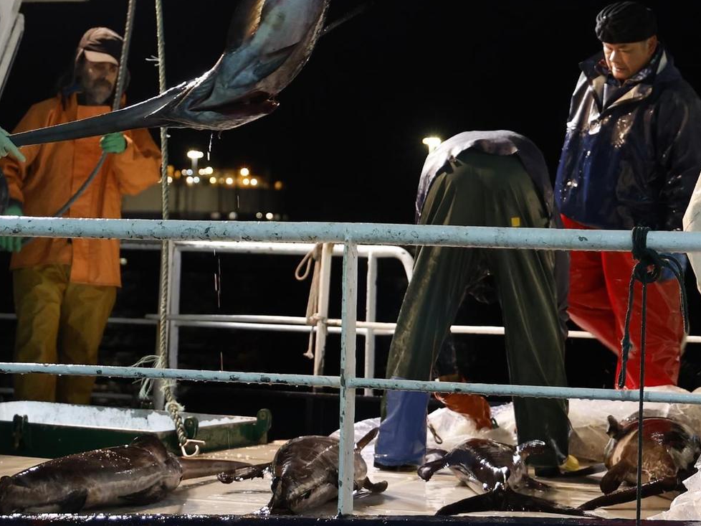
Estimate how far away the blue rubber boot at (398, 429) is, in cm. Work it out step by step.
Opposite edges: (404, 390), (399, 468)
Real size ≈ 29.0 cm
Size in the image = sqrt((404 - 399)^2 + (468 - 390)^2) = 78 px
Focal length ≈ 1430 px
Distance from the camera = focal length * real size / size in the image = 1430 * 29.0 / 78 = 531.7 cm
